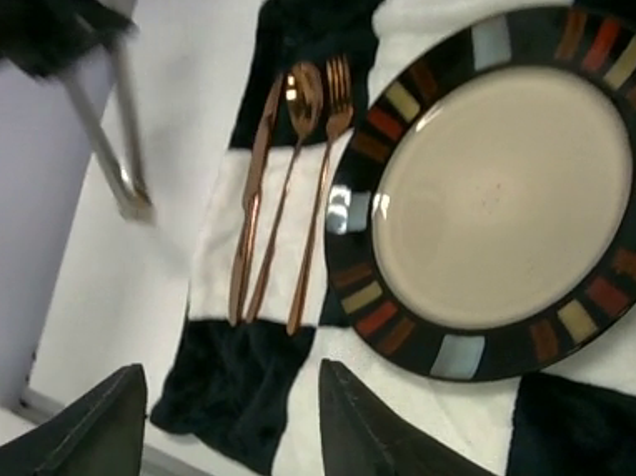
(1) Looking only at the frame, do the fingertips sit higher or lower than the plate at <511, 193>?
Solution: The fingertips are lower in the frame.
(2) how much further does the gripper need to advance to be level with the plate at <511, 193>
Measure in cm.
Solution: 20.3 cm forward.
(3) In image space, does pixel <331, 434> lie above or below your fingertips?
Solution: In the photo, pixel <331, 434> is below the fingertips.
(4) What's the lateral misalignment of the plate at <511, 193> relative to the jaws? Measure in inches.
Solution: Should be 6.0 in to the right.
